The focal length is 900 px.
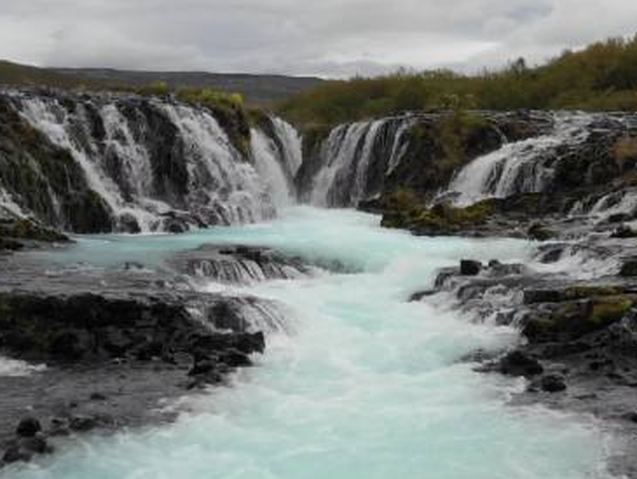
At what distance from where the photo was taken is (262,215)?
39817mm

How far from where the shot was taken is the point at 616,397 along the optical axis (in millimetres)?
13216

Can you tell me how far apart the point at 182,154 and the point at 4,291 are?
72.4 feet

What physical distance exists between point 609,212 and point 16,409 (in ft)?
77.3

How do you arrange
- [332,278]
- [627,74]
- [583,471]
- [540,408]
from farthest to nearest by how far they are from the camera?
[627,74], [332,278], [540,408], [583,471]

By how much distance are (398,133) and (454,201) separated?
29.0 feet

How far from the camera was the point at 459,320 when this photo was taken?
18831mm

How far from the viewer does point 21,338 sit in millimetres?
15880

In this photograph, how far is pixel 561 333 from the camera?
52.9 feet

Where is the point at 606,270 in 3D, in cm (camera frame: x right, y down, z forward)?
(678, 72, 2115)

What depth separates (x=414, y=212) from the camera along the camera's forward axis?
3449 cm

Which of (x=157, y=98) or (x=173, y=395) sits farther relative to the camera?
(x=157, y=98)

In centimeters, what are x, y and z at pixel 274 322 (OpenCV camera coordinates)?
(-87, 165, 1797)

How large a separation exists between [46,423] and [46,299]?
4516 mm

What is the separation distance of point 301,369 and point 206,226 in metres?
20.1

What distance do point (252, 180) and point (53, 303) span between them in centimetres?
2516

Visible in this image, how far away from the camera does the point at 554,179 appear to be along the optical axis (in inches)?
1430

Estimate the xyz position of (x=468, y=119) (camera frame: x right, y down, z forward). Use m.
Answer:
(7.42, -5.91, 44.24)

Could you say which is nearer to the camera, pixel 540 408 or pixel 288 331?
pixel 540 408

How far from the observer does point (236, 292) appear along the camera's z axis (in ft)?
67.8

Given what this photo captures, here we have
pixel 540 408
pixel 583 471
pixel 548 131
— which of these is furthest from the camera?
pixel 548 131

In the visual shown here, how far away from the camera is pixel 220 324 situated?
17253mm

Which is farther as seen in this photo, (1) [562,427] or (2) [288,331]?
(2) [288,331]
